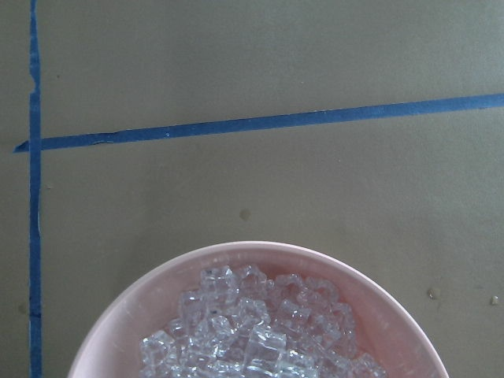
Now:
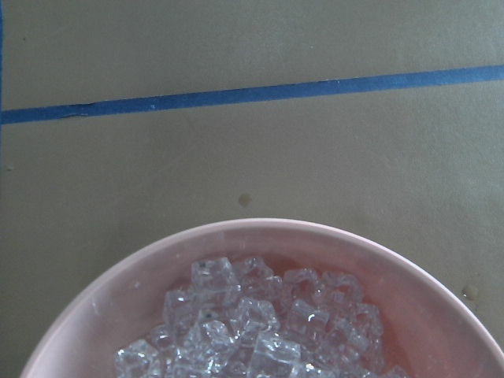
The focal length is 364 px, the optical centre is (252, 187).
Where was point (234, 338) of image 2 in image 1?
[234, 330]
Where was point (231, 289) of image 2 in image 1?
[231, 292]
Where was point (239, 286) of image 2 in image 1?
[237, 289]
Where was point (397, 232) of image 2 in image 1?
[373, 242]
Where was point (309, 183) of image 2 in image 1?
[299, 200]
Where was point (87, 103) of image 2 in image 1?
[112, 132]
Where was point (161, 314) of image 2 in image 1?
[177, 310]
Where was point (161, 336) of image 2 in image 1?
[177, 328]
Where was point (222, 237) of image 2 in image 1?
[223, 254]
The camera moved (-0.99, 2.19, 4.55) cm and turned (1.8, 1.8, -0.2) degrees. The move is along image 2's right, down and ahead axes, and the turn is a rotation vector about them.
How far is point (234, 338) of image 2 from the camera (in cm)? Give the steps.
Match in image 1: (234, 330)
Lens distortion: small
With the camera's turn undone = (234, 330) rotated by (-1.8, -1.8, 0.2) degrees = (222, 344)
Shift in x = 222 − 234 = -12 px
Pixels from centre = 222 − 252 = -30 px
Depth = (focal length × move right − pixels from centre × move ahead) / shift = (364 × (-0.99) − (-30) × 4.55) / (-12) = (-360.36 − (-136.5)) / (-12) = -223.86 / (-12) = 18.7 cm
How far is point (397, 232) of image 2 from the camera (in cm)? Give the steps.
Match in image 1: (373, 242)
Lens distortion: small
With the camera's turn undone = (373, 242) rotated by (-1.8, -1.8, 0.2) degrees = (361, 254)
Shift in x = 361 − 397 = -36 px
Pixels from centre = 361 − 252 = 109 px
Depth = (focal length × move right − pixels from centre × move ahead) / shift = (364 × (-0.99) − 109 × 4.55) / (-36) = (-360.36 − 495.95) / (-36) = -856.31 / (-36) = 23.8 cm
